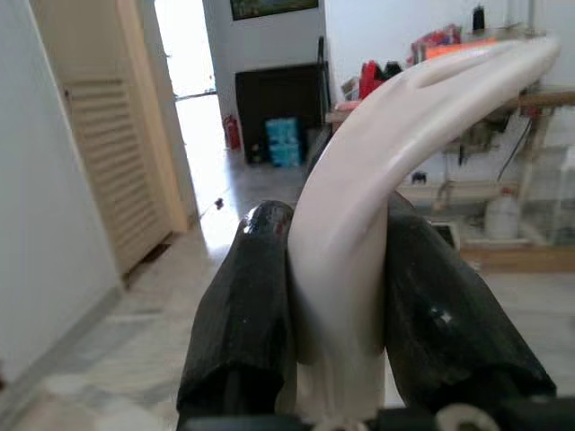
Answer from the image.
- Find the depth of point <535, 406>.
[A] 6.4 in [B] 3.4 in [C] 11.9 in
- [B] 3.4 in
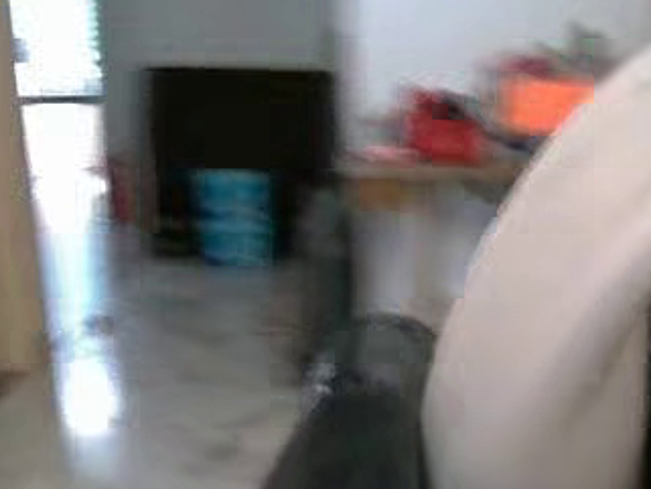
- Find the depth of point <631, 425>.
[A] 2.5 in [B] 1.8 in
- [A] 2.5 in
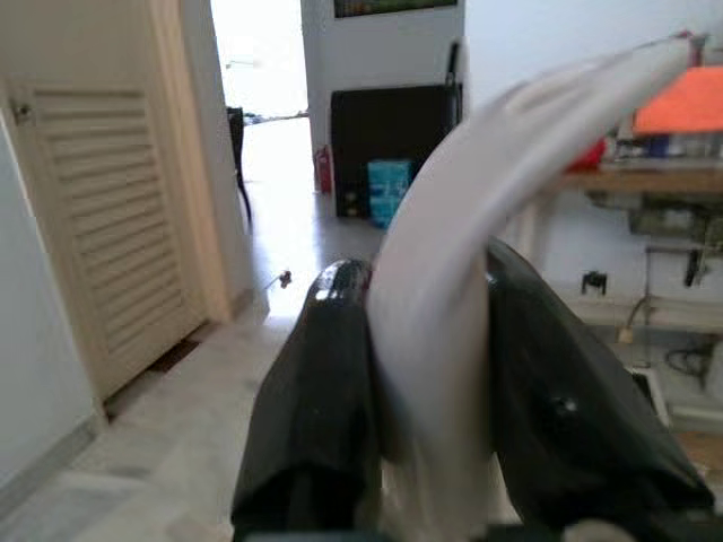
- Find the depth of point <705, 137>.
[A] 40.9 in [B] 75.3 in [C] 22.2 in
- [A] 40.9 in
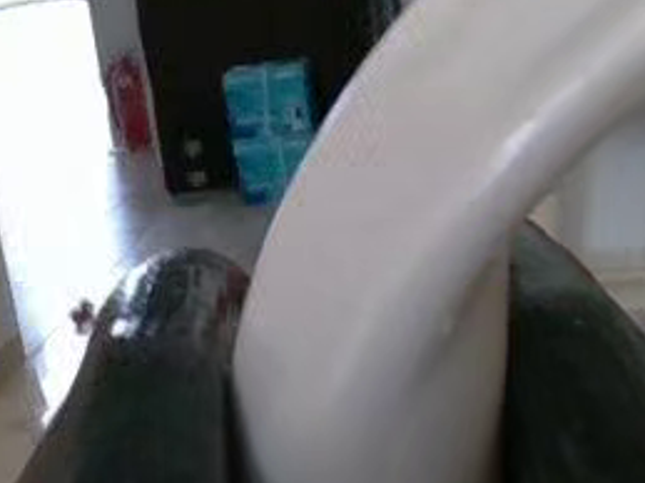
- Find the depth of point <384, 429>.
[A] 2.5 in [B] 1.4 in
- [A] 2.5 in
